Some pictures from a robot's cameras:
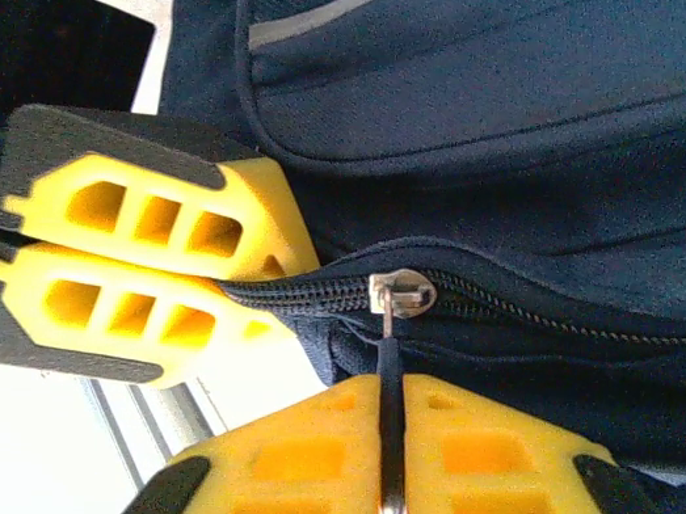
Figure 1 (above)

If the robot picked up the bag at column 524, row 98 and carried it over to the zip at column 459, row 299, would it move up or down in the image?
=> Down.
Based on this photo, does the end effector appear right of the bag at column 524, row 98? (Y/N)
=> N.
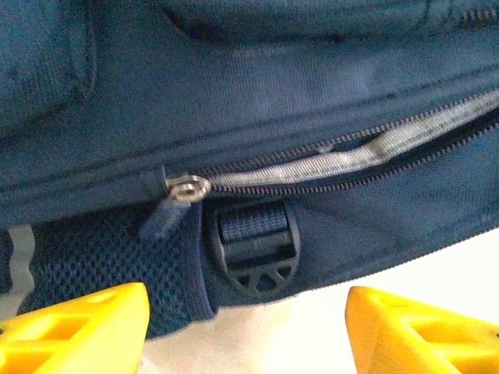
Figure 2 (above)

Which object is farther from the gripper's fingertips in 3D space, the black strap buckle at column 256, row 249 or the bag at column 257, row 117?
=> The bag.
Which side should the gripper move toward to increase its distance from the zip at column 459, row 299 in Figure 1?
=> Left.
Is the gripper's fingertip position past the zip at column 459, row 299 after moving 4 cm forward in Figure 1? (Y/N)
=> Y.
